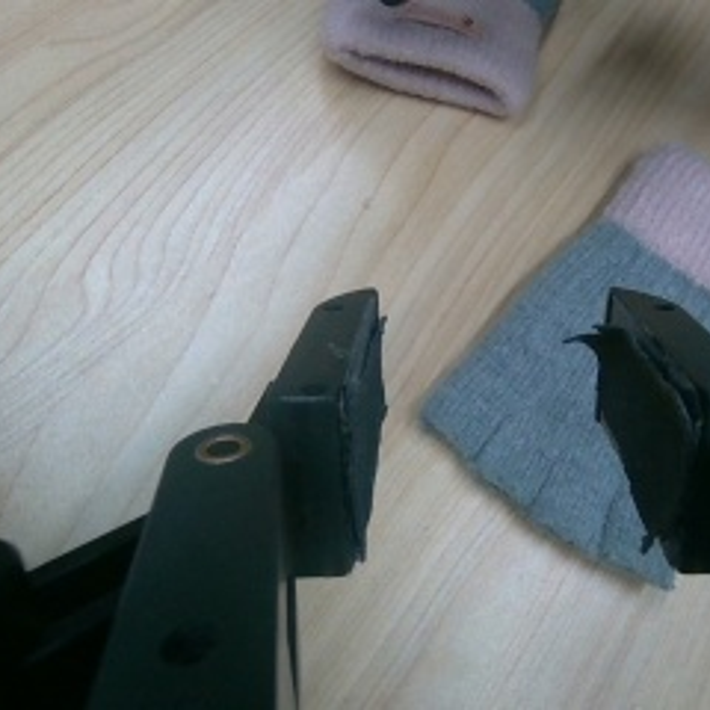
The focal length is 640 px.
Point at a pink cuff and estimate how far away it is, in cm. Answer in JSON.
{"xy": [448, 51], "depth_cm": 23.2}
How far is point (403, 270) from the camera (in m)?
0.22
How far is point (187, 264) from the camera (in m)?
0.20
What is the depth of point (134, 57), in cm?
22.6
